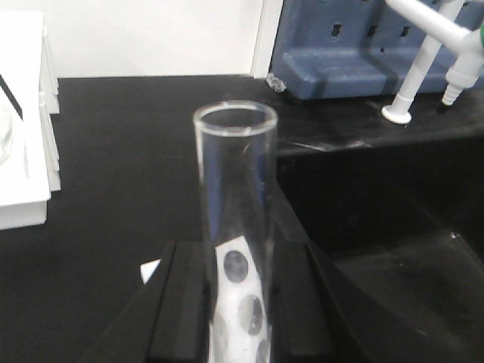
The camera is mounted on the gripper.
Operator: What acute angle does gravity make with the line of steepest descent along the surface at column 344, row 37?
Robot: 1 deg
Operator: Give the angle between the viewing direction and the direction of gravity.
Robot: 47 deg
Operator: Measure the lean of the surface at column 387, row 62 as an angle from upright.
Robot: 88 deg
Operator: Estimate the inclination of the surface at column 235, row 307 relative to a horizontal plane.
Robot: 73 deg
